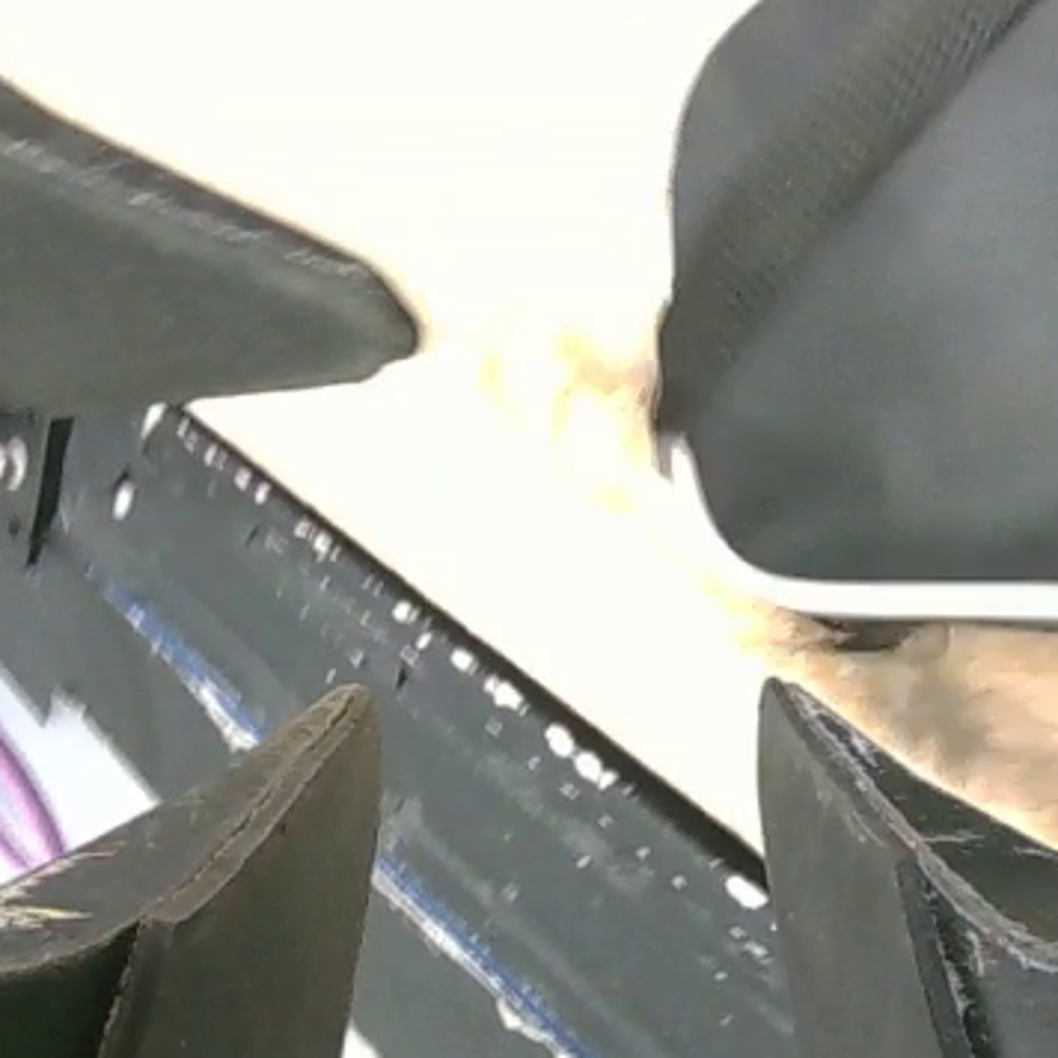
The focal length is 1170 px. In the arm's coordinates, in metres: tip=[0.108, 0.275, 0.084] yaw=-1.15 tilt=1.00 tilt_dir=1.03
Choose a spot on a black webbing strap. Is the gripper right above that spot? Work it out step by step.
Black webbing strap: at (922, 43)
Where the gripper would land: (841, 636)
Error right in the image ~ 0.029 m
Error up in the image ~ 0.085 m
Image right, in the arm's axes = (cos(yaw), sin(yaw)) = (cos(-1.15), sin(-1.15)) = (0.408, -0.913)
Image up, in the arm's axes = (-sin(yaw), cos(yaw)) = (0.913, 0.408)
Move = error right * image right + error up * image up = 0.029 * (0.408, -0.913) + 0.085 * (0.913, 0.408) = (0.089, 0.008) m
New position = tip + move = (0.108, 0.275) + (0.089, 0.008) = (0.197, 0.283) m
Distance to move = sqrt(0.089**2 + 0.008**2) = 0.089 m
Lined up (within 0.02 m)? 0.089 >= 0.02, so no
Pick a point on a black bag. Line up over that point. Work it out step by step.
Black bag: at (1056, 325)
Where the gripper would land: (841, 636)
Error right in the image ~ 0.048 m
Error up in the image ~ 0.049 m
Image right, in the arm's axes = (cos(yaw), sin(yaw)) = (cos(-1.15), sin(-1.15)) = (0.408, -0.913)
Image up, in the arm's axes = (-sin(yaw), cos(yaw)) = (0.913, 0.408)
Move = error right * image right + error up * image up = 0.048 * (0.408, -0.913) + 0.049 * (0.913, 0.408) = (0.064, -0.024) m
New position = tip + move = (0.108, 0.275) + (0.064, -0.024) = (0.172, 0.251) m
Distance to move = sqrt(0.064**2 + (-0.024)**2) = 0.068 m
Lined up before moving (within 0.02 m)? 0.068 >= 0.02, so no
